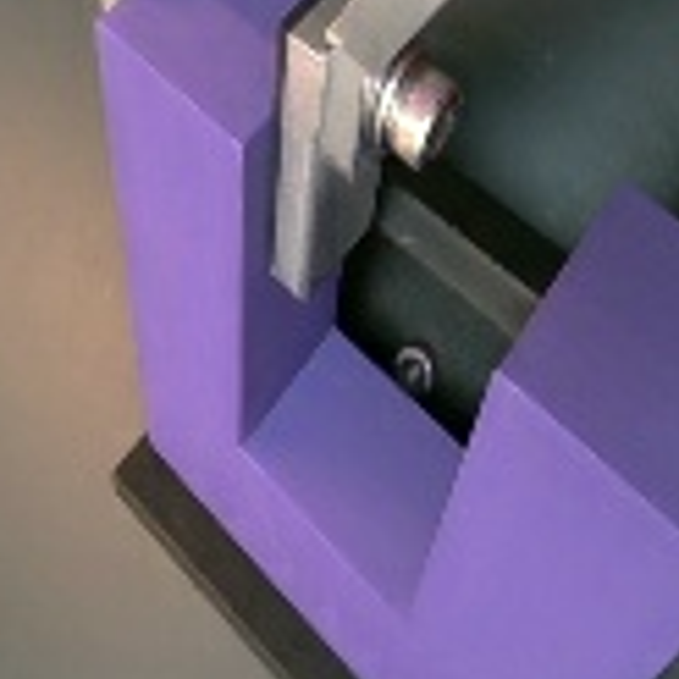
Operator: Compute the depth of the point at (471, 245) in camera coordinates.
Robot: 15.2 centimeters
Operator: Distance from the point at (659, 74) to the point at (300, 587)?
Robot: 10.7 centimeters
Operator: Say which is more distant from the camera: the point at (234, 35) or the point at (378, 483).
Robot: the point at (378, 483)
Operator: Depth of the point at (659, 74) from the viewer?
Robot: 18.4 centimeters
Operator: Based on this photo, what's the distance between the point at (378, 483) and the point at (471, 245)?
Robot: 4.2 centimeters
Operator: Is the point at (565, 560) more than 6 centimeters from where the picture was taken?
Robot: yep
